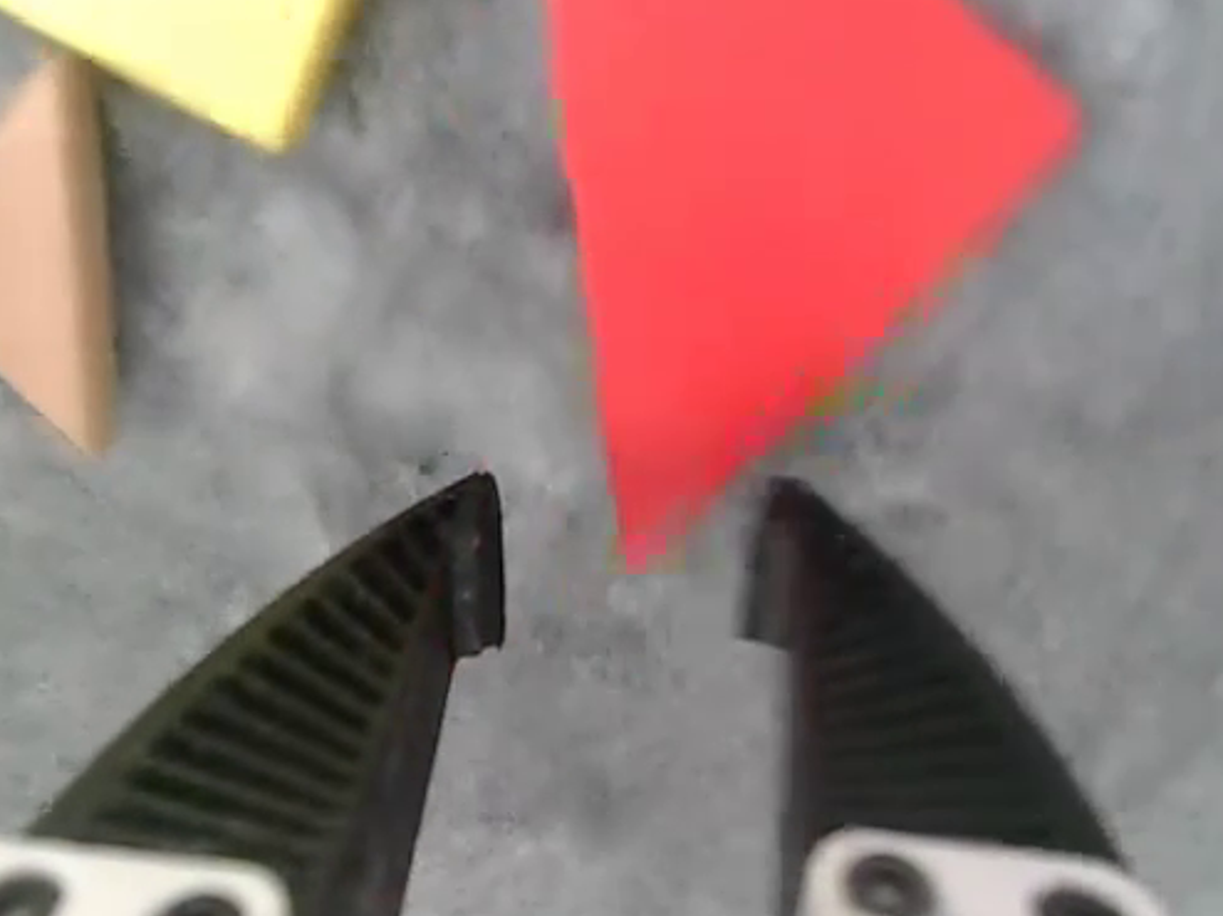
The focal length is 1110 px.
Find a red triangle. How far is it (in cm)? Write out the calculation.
Position in the image: (800, 125)
Edge pixels: (563, 156), (1050, 84)
Size in the image = sqrt((1050 - 563)^2 + (156 - 84)^2) = 492 px
Physical size ≈ 5.0 cm
Depth = focal length * physical size / size in the image = 1110 * 5.0 / 492 = 11.3 cm
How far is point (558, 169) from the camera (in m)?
0.124
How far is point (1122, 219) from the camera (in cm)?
11.9
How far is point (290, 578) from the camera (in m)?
0.156
